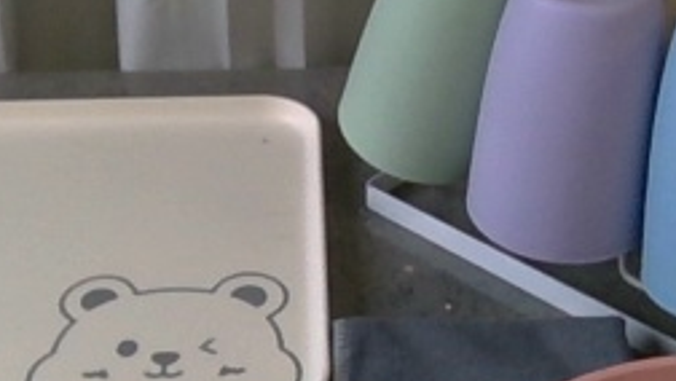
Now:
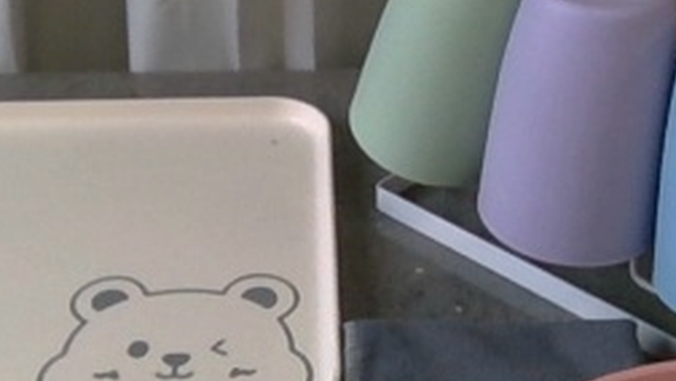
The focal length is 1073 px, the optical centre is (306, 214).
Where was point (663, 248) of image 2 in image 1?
[651, 244]
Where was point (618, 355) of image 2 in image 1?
[606, 352]
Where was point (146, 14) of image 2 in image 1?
[136, 14]
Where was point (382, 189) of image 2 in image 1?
[371, 187]
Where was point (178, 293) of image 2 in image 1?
[167, 292]
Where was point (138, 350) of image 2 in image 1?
[127, 349]
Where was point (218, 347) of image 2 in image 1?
[207, 346]
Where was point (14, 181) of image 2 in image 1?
[4, 180]
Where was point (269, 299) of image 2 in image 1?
[259, 297]
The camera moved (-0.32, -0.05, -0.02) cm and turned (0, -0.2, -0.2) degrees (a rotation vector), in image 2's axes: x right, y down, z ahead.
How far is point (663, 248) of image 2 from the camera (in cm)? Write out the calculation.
In image 1: (651, 244)
Lens distortion: small
Corrected for the turn = (651, 244) rotated by (0, 0.2, 0.2) degrees = (655, 245)
Parallax in x = 655 - 663 = -8 px, too small to triangulate
Estimated depth ~ 40.4 cm
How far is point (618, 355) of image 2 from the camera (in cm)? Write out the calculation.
In image 1: (606, 352)
Lens distortion: small
Corrected for the turn = (606, 352) rotated by (0, 0.2, 0.2) degrees = (610, 353)
Parallax in x = 610 - 618 = -8 px, too small to triangulate
Estimated depth ~ 43.0 cm
